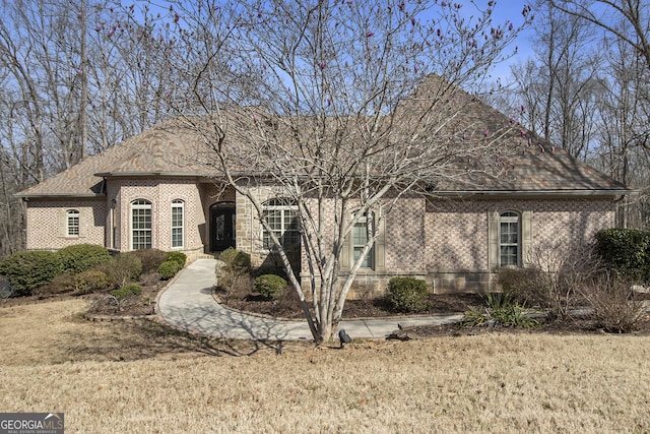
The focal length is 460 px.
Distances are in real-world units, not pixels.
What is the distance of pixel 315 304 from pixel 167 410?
3.53 meters

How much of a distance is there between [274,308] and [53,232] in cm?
1544

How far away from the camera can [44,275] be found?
1645 cm

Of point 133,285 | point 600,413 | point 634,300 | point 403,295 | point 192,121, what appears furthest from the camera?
point 133,285

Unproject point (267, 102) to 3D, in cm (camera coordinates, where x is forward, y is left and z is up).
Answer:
(787, 97, 195)

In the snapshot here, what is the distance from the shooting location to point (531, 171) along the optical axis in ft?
48.2

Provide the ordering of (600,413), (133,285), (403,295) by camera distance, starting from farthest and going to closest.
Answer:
(133,285)
(403,295)
(600,413)

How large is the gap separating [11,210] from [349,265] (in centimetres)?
3380

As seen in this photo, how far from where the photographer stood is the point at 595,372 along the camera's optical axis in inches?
229

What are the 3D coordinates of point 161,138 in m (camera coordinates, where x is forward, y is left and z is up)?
(20.34, 7.16, 3.43)

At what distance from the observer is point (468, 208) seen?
14.5 m

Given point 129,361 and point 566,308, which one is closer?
point 129,361

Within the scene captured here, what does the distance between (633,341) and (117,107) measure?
9.98 m

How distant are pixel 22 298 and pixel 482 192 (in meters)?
15.7

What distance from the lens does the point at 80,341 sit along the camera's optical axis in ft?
33.6

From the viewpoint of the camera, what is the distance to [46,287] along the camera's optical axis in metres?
16.0

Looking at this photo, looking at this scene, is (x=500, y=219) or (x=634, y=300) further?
(x=500, y=219)

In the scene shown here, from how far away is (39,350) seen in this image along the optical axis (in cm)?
968

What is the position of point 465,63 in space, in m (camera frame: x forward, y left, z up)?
(7.54, -2.29, 2.50)

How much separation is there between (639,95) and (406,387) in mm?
24610

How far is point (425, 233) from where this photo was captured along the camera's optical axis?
45.4ft

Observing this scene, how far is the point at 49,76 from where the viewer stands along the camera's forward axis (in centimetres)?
2994

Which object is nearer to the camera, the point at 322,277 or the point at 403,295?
the point at 322,277
